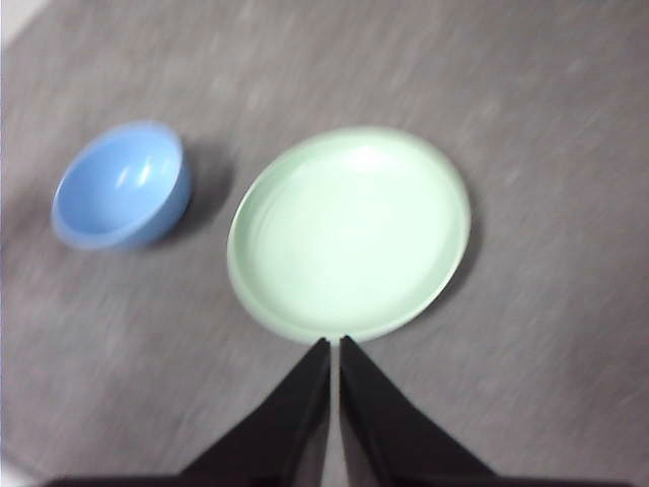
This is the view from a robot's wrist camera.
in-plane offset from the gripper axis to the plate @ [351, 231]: 1.6 cm to the right, 6.3 cm down.
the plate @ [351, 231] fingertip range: 27.6 cm.
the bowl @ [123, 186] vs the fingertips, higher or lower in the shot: Higher.
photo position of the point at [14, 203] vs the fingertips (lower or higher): Higher.
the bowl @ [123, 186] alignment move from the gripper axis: 21.8 cm to the left, 4.7 cm down.
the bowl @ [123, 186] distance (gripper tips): 42.6 cm.
